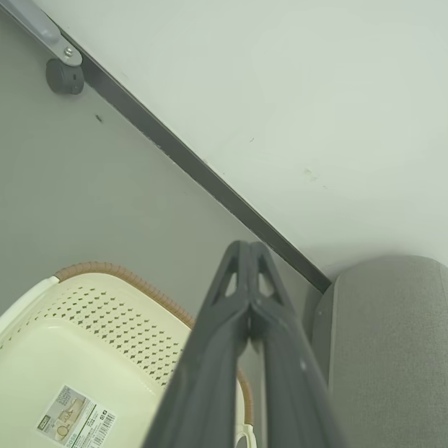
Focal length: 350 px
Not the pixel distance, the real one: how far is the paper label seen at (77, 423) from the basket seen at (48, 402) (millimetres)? Around 49 millimetres
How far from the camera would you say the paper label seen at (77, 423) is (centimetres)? Around 45.9 centimetres
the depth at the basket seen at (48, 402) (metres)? Around 0.442 metres
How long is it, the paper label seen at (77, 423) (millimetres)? Around 90 millimetres
